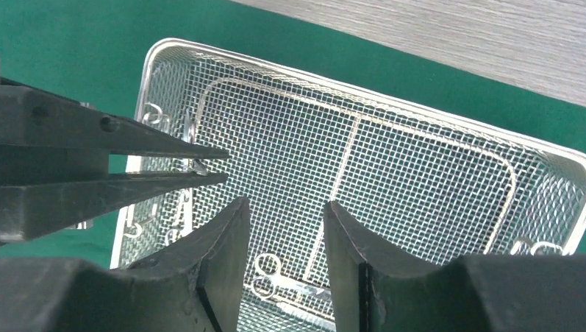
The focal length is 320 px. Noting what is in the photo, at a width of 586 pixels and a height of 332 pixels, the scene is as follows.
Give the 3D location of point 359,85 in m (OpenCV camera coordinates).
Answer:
(0.062, -0.075, 0.298)

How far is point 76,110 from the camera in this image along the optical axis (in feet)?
0.454

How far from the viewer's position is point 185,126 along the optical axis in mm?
332

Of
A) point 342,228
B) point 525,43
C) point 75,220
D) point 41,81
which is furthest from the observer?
point 41,81

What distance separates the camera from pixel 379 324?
0.061m

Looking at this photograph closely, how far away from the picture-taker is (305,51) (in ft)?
0.994

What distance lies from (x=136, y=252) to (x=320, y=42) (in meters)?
0.276

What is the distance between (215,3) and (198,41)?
40mm

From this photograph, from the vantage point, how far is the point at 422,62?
0.284 metres

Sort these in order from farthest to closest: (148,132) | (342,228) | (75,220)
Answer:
(148,132) → (75,220) → (342,228)

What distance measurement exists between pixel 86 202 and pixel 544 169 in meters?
0.330

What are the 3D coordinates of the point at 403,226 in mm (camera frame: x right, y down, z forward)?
(106, 58, 305)

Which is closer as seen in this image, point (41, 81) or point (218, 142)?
point (218, 142)

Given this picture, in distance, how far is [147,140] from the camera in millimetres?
171

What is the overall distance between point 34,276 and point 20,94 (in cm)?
11.8

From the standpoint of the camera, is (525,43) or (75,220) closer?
(75,220)

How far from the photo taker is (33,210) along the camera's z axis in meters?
0.122

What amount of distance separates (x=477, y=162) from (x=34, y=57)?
1.592 ft

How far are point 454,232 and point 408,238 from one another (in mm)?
42

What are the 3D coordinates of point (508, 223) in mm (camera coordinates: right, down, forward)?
(195, 52, 286)

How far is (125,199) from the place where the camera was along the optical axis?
6.42 inches

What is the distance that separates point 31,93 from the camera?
0.391ft

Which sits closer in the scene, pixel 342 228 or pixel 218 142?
pixel 342 228
